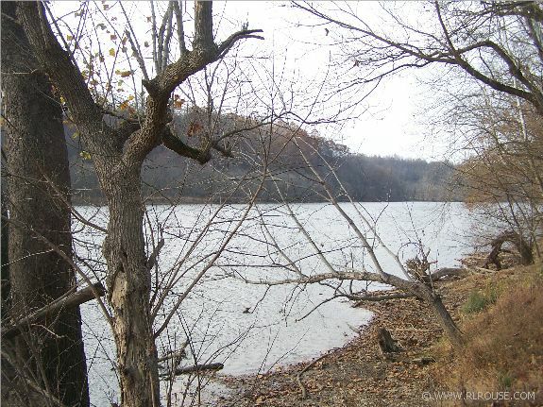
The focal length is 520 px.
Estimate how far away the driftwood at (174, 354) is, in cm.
418.6
